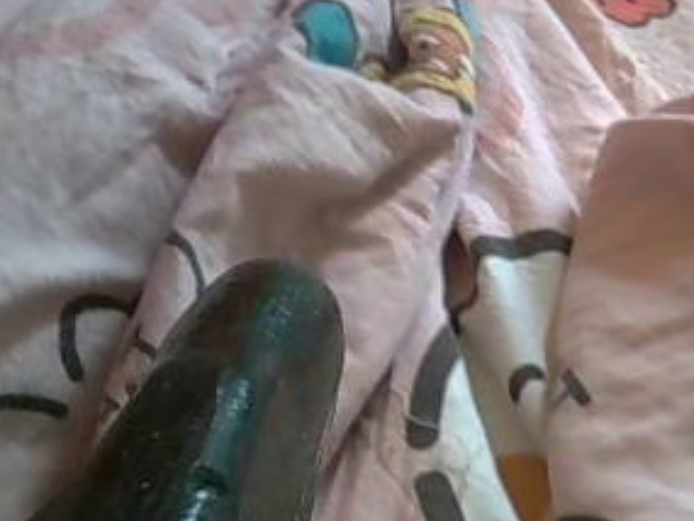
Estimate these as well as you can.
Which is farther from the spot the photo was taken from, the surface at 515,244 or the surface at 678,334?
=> surface at 515,244
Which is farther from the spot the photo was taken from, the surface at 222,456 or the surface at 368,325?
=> surface at 368,325
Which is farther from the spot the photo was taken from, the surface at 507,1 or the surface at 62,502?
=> surface at 507,1
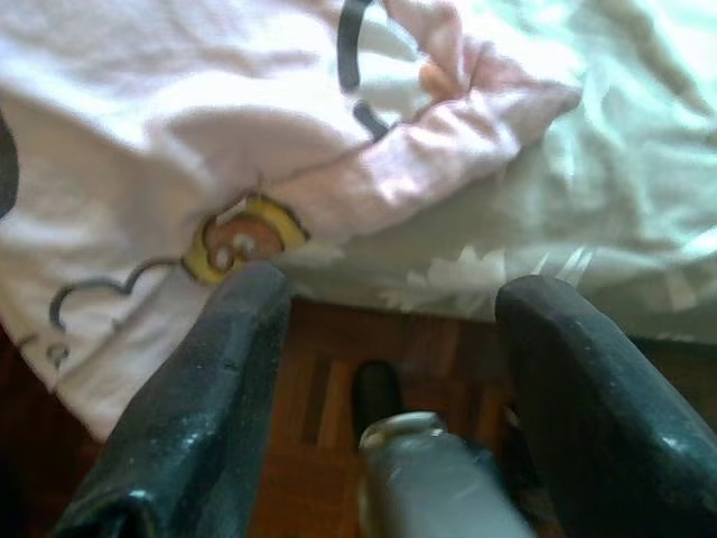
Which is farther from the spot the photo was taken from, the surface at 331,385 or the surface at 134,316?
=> surface at 331,385
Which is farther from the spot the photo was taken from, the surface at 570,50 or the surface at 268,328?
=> surface at 570,50
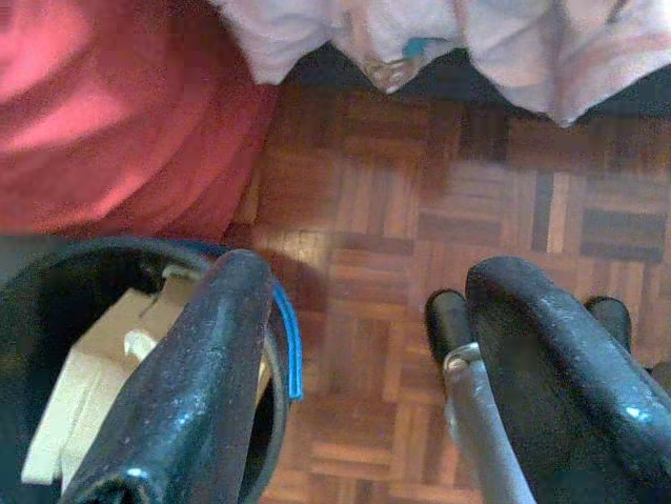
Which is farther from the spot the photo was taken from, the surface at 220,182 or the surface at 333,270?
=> surface at 333,270
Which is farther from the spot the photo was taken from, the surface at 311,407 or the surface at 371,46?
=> surface at 311,407
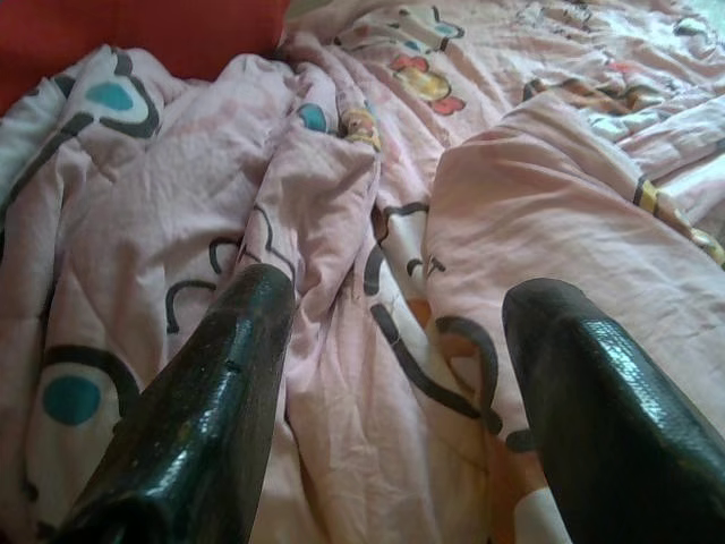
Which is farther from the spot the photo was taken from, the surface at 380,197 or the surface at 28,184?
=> surface at 380,197
